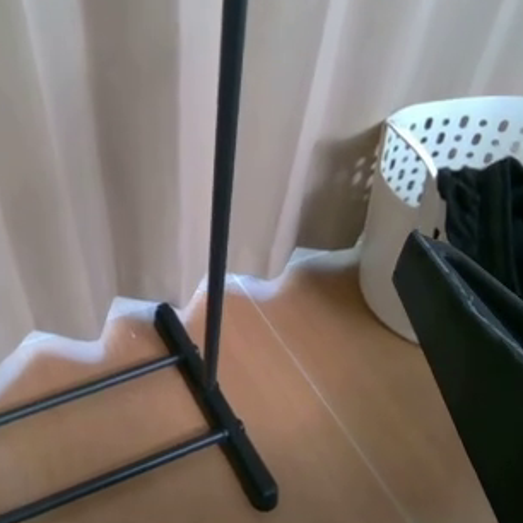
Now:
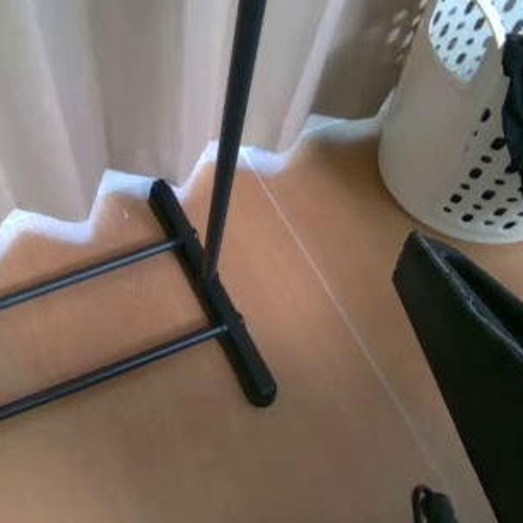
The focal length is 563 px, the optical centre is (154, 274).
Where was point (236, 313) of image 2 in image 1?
[236, 419]
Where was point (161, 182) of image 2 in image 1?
[165, 305]
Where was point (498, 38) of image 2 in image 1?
[431, 171]
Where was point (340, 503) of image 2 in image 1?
out of view
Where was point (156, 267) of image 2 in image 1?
[161, 380]
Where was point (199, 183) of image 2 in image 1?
[199, 306]
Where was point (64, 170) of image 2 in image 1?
[78, 291]
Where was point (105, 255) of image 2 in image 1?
[113, 370]
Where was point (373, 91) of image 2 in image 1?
[347, 225]
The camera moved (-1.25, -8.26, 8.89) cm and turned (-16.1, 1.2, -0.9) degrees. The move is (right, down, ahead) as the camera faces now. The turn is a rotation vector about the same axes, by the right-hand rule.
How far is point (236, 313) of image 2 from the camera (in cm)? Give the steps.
Match in image 1: (236, 419)
Lens distortion: small
Corrected for the turn = (236, 419) rotated by (16.1, -1.2, 0.9) degrees = (221, 259)
Parallax in y = 259 − 313 = -54 px
Pixels from centre = 259 − 274 = -15 px
Depth = (focal length × move down − pixels from centre × move ahead) ÷ parallax = (563 × (-8.26) − (-15) × 8.89) ÷ (-54) = (-4650.38 − (-133.35)) ÷ (-54) = -4517.03 ÷ (-54) = 83.6 cm
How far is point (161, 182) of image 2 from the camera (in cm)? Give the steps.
Match in image 1: (165, 305)
Lens distortion: small
Corrected for the turn = (165, 305) rotated by (16.1, -1.2, 0.9) degrees = (154, 145)
Parallax in y = 145 − 182 = -37 px
Pixels from centre = 145 − 274 = -129 px
Depth = (focal length × move down − pixels from centre × move ahead) ÷ parallax = (563 × (-8.26) − (-129) × 8.89) ÷ (-37) = (-4650.38 − (-1146.81)) ÷ (-37) = -3503.57 ÷ (-37) = 94.7 cm
